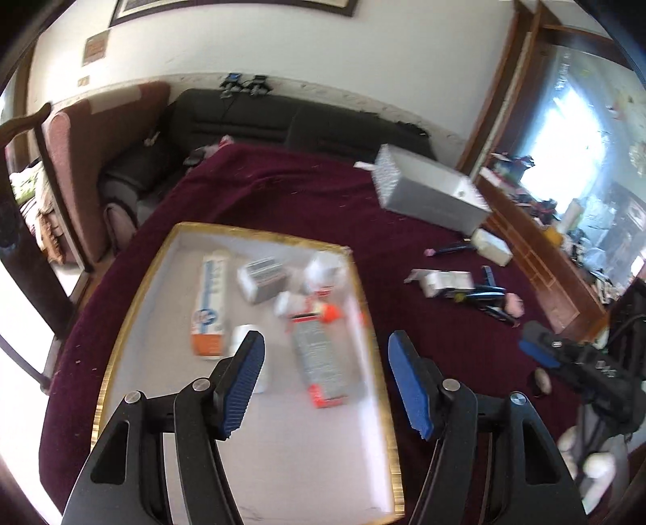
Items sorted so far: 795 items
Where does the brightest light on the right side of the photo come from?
The window

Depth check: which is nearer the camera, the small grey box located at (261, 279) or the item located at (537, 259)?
the small grey box

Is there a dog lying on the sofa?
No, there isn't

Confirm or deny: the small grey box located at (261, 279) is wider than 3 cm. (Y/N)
Y

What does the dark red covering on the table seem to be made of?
It seems to be made of fabric.

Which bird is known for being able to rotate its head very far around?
The owl

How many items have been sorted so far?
So far, 795 items have been sorted.

